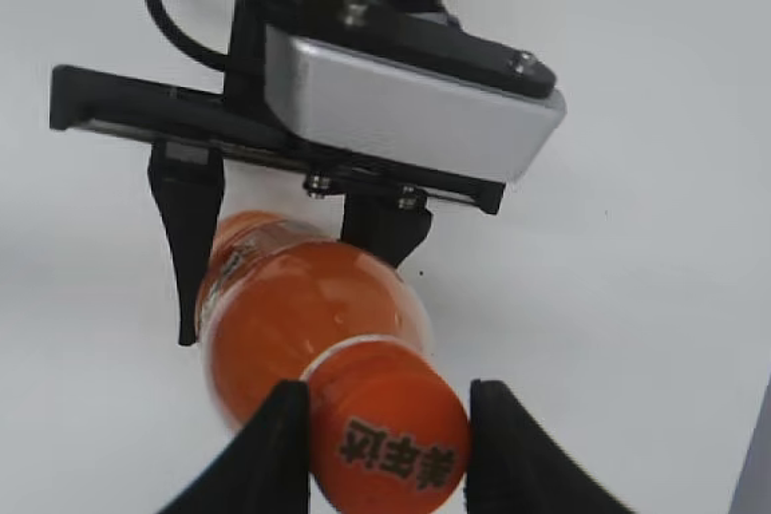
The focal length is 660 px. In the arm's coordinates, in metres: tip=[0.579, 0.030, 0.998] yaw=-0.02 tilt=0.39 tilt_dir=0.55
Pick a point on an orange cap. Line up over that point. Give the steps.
Orange cap: at (388, 454)
Where the gripper would land: (391, 434)
Gap right in the picture: about -0.003 m
Gap up in the picture: about 0.000 m
Picture right, in the arm's axes = (cos(yaw), sin(yaw)) = (cos(-0.02), sin(-0.02)) = (1.000, -0.020)
Picture up, in the arm's axes = (-sin(yaw), cos(yaw)) = (0.020, 1.000)
Move = gap right * picture right + gap up * picture up = -0.003 * (1.000, -0.020) + 0.000 * (0.020, 1.000) = (-0.003, 0.000) m
Target = tip + move = (0.579, 0.030) + (-0.003, 0.000) = (0.576, 0.030) m
Distance to move = sqrt((-0.003)^2 + 0.000^2) = 0.003 m
Lined up to begin with (within 0.02 m)? 0.003 < 0.02, so yes
